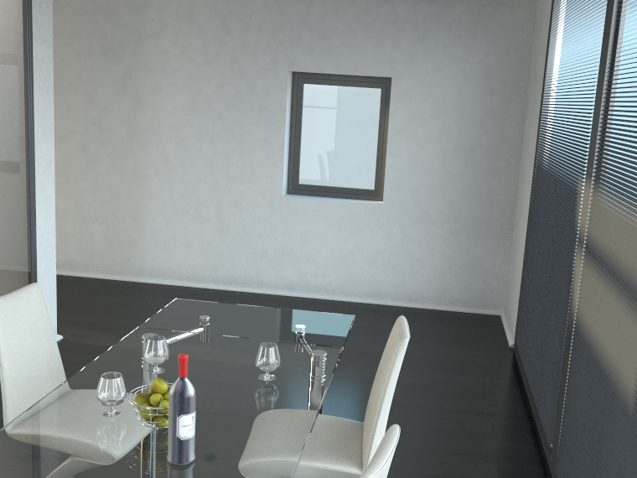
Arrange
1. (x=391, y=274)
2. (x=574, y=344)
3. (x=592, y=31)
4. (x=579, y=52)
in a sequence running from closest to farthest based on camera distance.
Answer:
(x=574, y=344) → (x=592, y=31) → (x=579, y=52) → (x=391, y=274)

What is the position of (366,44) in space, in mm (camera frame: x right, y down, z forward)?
(411, -1654, 6305)

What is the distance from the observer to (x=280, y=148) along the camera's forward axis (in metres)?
6.58

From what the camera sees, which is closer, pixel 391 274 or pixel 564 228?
pixel 564 228

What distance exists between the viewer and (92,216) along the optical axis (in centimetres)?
698

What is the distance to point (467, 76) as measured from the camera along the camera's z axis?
6.22 metres

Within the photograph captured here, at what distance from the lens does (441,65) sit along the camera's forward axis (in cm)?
624

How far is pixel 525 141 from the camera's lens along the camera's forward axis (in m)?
6.04

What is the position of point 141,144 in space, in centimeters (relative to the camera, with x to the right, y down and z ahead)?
(-159, -85, 678)

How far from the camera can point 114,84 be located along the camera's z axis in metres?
6.72

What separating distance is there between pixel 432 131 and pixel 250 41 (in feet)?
5.76

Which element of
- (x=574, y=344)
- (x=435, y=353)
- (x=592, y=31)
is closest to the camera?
(x=574, y=344)

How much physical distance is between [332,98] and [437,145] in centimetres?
105

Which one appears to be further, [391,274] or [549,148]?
[391,274]

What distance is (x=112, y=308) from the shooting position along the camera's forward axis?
20.2 ft

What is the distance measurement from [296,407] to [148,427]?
1.71ft

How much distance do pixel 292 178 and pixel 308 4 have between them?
1.52 metres

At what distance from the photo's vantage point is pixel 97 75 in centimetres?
673

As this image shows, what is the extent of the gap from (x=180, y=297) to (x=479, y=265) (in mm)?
2635

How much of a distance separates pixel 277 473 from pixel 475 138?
15.3 feet

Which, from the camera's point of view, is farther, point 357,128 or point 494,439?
point 357,128

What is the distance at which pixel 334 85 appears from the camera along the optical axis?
663 centimetres

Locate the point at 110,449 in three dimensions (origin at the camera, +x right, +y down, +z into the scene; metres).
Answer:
(-0.62, 0.63, 2.26)
